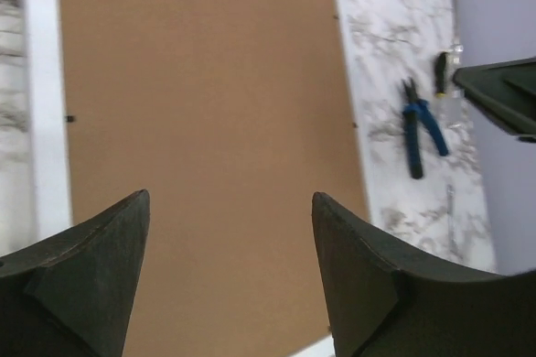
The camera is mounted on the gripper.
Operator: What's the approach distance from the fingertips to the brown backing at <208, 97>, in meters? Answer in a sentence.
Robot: For the fingertips to be even with the brown backing at <208, 97>, the arm must advance 0.146m.
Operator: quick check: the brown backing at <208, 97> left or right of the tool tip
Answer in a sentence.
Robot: In the photo, the brown backing at <208, 97> is found to the left of the gripper.
